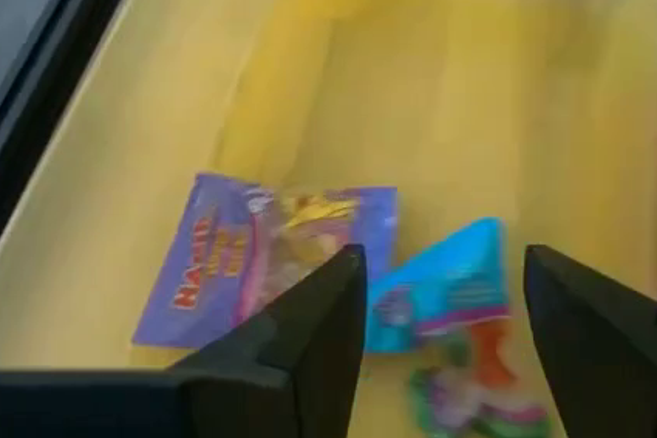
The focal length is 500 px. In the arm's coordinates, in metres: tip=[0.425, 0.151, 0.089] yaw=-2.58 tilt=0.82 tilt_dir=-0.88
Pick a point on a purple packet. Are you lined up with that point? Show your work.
Purple packet: at (266, 259)
Where the gripper would land, going straight down: (459, 318)
Error right in the picture: about -0.072 m
Error up in the picture: about 0.025 m
Picture right, in the arm's axes = (cos(yaw), sin(yaw)) = (cos(-2.58), sin(-2.58)) = (-0.846, -0.533)
Picture up, in the arm's axes = (-sin(yaw), cos(yaw)) = (0.533, -0.846)
Move = error right * picture right + error up * picture up = -0.072 * (-0.846, -0.533) + 0.025 * (0.533, -0.846) = (0.074, 0.017) m
Target = tip + move = (0.425, 0.151) + (0.074, 0.017) = (0.499, 0.168) m
Length of the move = sqrt(0.074^2 + 0.017^2) = 0.076 m
Lined up (within 0.02 m)? 0.076 >= 0.02, so no
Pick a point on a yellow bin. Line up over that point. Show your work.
Yellow bin: at (461, 79)
Where the gripper would land, going straight down: (459, 318)
Error right in the picture: about 0.005 m
Error up in the picture: about 0.109 m
Picture right, in the arm's axes = (cos(yaw), sin(yaw)) = (cos(-2.58), sin(-2.58)) = (-0.846, -0.533)
Picture up, in the arm's axes = (-sin(yaw), cos(yaw)) = (0.533, -0.846)
Move = error right * picture right + error up * picture up = 0.005 * (-0.846, -0.533) + 0.109 * (0.533, -0.846) = (0.054, -0.095) m
Target = tip + move = (0.425, 0.151) + (0.054, -0.095) = (0.479, 0.056) m
Length of the move = sqrt(0.054^2 + (-0.095)^2) = 0.109 m
Already lined up (within 0.02 m)? 0.109 >= 0.02, so no
